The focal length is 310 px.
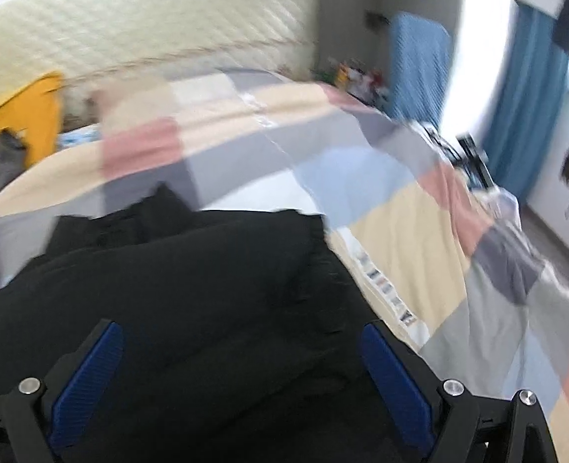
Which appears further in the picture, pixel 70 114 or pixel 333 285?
pixel 70 114

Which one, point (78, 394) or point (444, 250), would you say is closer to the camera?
point (78, 394)

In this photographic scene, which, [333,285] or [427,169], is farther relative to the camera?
[427,169]

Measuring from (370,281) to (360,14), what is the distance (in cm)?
126.3

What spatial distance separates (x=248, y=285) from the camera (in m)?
0.24

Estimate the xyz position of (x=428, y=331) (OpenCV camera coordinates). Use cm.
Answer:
(19.5, 12.9, 35.9)

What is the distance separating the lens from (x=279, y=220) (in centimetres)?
27.8

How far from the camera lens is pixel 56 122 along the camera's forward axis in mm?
649

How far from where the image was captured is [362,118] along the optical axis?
781mm

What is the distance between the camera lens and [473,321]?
36.8cm

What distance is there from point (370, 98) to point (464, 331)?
120.9cm

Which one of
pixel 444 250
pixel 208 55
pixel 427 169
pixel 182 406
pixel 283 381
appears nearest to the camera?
pixel 182 406

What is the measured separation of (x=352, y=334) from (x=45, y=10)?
43.79 inches

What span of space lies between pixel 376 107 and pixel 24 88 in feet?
4.36

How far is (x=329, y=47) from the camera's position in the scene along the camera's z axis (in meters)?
1.14

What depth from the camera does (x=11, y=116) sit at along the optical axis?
0.55 metres

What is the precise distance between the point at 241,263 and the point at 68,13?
3.208 ft

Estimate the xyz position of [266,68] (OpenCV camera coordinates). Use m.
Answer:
(-0.050, -0.619, 1.050)

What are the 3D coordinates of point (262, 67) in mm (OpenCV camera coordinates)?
(-64, -618, 1039)

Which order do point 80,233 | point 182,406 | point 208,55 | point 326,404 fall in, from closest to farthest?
point 182,406 → point 326,404 → point 80,233 → point 208,55

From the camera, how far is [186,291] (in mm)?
228

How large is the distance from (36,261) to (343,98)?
0.88 meters

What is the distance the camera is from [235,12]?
2.796ft
